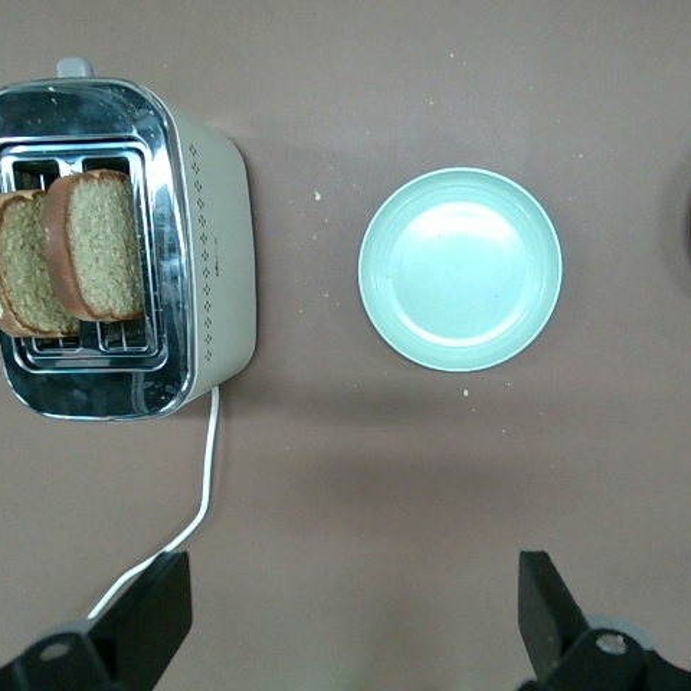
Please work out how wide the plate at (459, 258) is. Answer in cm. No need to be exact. 20 cm.
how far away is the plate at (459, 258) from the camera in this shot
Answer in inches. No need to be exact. 22 in.
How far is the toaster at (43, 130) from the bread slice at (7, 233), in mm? 80 mm.
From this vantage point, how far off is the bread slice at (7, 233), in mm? 372 mm.
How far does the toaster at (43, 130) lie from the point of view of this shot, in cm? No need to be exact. 39 cm.
